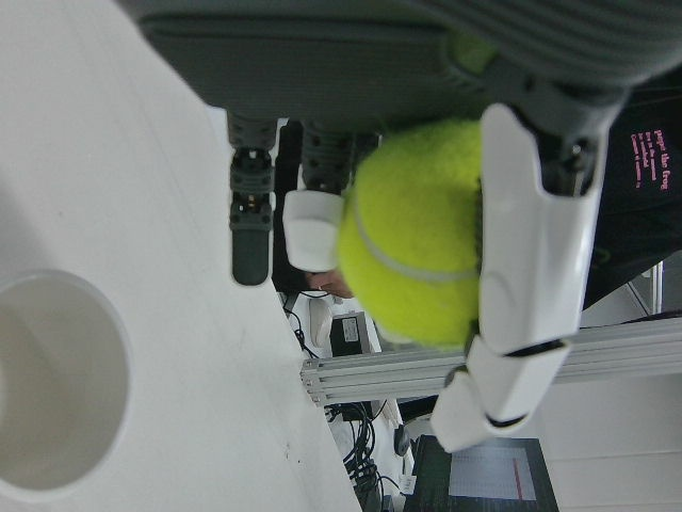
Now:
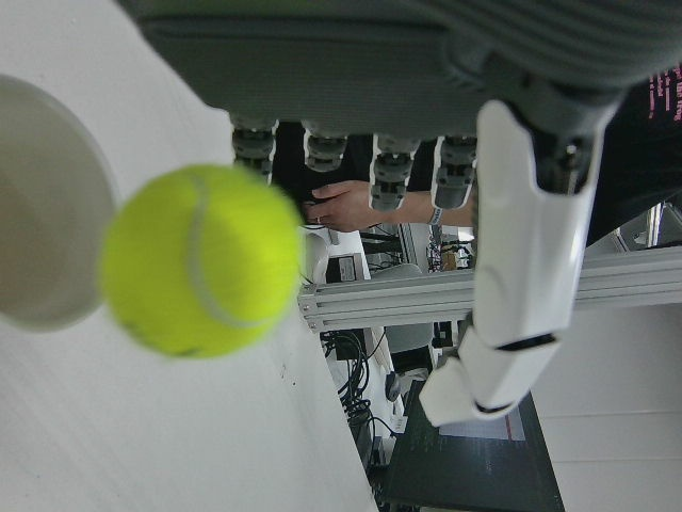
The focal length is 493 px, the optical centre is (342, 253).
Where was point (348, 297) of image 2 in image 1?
[352, 371]
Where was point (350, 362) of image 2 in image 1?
[355, 425]
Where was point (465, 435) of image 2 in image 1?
[475, 495]
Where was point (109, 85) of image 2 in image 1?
[122, 206]
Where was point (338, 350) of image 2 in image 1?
[343, 414]
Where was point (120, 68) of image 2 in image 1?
[133, 188]
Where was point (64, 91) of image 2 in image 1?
[82, 221]
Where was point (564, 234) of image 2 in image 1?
on the gripper
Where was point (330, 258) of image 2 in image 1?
[334, 319]
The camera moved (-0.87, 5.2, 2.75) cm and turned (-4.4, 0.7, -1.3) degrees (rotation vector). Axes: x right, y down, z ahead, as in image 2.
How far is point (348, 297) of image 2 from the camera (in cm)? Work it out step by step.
In image 1: (352, 371)
Lens distortion: small
Corrected for the turn = (352, 371) rotated by (4.4, -0.7, 1.3) degrees = (344, 332)
Disparity in y = 332 - 297 = 35 px
Pixels from centre = 332 - 253 = 79 px
Depth = (focal length · move down - pixels from centre · move ahead) / disparity = (493 · 5.2 - 79 · 2.75) / 35 = (2563.6 - 217.25) / 35 = 2346.35 / 35 = 67.0 cm
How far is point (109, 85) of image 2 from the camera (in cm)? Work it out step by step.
In image 1: (122, 206)
Lens distortion: small
Corrected for the turn = (122, 206) rotated by (4.4, -0.7, 1.3) degrees = (114, 162)
Disparity in y = 162 - 85 = 77 px
Pixels from centre = 162 - 253 = -91 px
Depth = (focal length · move down - pixels from centre · move ahead) / disparity = (493 · 5.2 - (-91) · 2.75) / 77 = (2563.6 - (-250.25)) / 77 = 2813.85 / 77 = 36.5 cm
